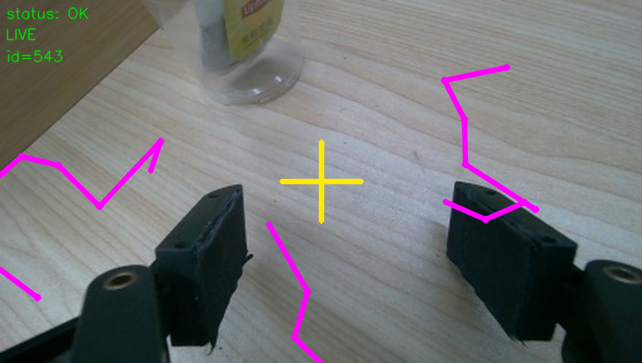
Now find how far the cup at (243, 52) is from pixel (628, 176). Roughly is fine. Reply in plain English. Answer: 14 centimeters
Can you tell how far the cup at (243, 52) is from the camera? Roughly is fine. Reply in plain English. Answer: Estimated at 13 centimeters.
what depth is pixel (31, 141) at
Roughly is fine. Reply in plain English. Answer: Around 14 centimeters.
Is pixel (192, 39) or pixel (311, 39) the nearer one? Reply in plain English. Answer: Pixel (192, 39) is closer.
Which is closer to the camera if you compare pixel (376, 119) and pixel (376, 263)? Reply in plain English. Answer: Going with pixel (376, 263).
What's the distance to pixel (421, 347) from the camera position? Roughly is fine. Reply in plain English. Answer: 9 centimeters or so.
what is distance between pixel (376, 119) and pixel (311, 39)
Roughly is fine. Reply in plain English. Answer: ~6 centimeters
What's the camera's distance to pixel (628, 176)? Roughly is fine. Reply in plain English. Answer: 11 centimeters from the camera.
